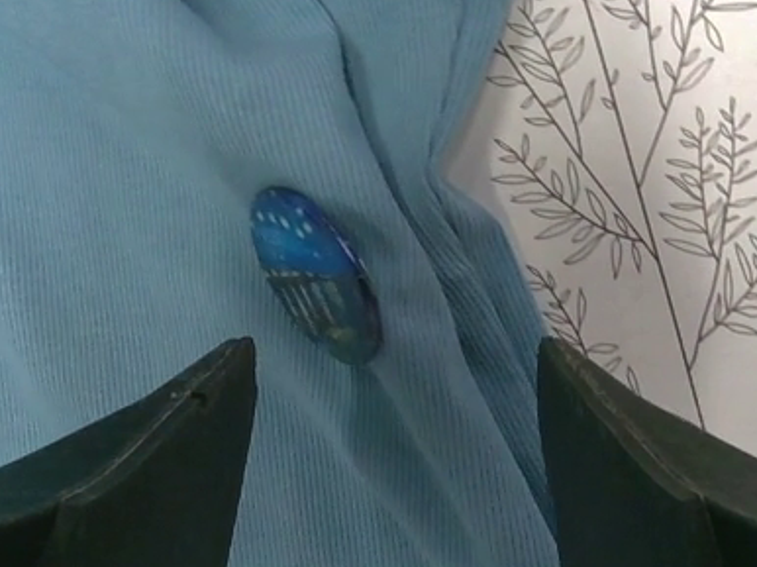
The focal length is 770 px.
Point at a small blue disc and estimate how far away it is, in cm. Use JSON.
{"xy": [314, 269], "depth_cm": 16.8}
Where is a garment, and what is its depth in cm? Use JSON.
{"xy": [83, 12], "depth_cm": 17.7}
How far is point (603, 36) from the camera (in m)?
0.174
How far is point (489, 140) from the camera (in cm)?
18.0
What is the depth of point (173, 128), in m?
0.184
